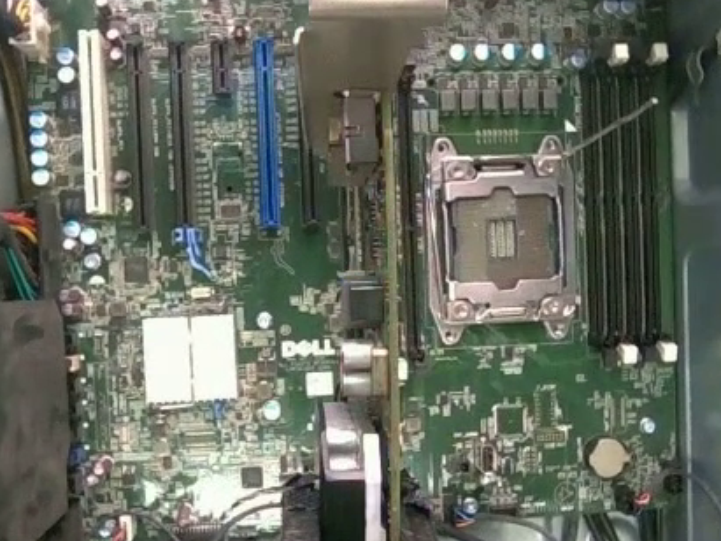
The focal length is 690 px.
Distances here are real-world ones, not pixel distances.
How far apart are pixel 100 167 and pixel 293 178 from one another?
3.61 inches

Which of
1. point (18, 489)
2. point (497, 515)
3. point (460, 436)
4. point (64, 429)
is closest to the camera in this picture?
point (18, 489)

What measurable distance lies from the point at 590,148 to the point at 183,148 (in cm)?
20.3

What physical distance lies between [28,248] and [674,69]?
0.327 metres

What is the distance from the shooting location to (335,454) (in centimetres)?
13.3

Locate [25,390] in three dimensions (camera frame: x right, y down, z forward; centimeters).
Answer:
(-13.0, 4.6, 25.8)

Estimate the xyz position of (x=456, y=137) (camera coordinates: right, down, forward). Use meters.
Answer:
(0.048, -0.066, 0.352)

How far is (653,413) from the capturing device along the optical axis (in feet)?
1.193

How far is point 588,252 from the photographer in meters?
0.359

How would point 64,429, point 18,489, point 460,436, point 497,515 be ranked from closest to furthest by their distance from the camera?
point 18,489 < point 64,429 < point 497,515 < point 460,436

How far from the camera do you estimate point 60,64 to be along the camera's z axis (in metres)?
0.328

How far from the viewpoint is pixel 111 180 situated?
0.330 meters

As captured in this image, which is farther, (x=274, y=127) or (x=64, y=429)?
(x=274, y=127)

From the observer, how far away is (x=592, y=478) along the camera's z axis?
14.15 inches

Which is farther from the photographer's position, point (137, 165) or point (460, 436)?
point (460, 436)

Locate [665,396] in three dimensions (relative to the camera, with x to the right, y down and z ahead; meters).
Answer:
(0.158, 0.065, 0.364)

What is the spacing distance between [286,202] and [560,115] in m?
0.146

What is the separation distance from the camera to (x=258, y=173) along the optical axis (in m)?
0.336

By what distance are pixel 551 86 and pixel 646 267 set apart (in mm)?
104

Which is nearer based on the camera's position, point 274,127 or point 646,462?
point 274,127

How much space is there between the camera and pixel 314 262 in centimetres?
34.3

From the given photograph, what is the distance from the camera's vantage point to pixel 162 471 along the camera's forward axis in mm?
333

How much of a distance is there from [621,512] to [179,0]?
0.351 meters
